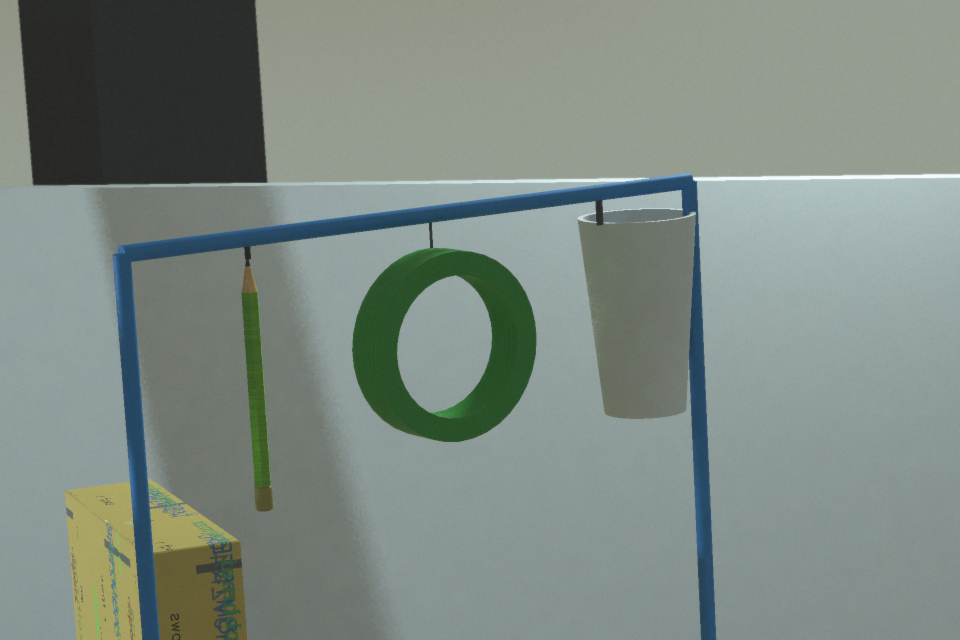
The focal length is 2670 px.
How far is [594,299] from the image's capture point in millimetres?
1495

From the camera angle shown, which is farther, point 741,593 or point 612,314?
point 741,593

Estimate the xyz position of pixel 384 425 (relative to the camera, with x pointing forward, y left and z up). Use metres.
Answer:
(2.080, 0.075, -0.082)

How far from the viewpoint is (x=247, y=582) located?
215.0 centimetres

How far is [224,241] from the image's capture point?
1.345 metres

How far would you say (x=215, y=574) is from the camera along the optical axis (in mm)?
1472

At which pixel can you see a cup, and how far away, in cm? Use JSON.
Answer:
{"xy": [640, 307], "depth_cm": 148.0}

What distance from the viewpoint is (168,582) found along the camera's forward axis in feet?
4.800

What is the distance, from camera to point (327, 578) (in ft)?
6.960

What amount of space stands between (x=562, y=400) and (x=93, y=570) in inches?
21.04

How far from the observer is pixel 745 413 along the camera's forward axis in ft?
6.450

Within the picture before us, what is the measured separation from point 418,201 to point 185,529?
1.905 ft

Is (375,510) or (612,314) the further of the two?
(375,510)

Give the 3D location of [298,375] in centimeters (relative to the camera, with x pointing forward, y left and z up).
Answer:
(210.1, 14.3, -4.4)

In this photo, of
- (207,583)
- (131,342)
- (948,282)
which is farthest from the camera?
(948,282)

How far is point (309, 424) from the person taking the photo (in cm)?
210.5

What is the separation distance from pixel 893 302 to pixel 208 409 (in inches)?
22.36

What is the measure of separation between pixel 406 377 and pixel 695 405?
572mm
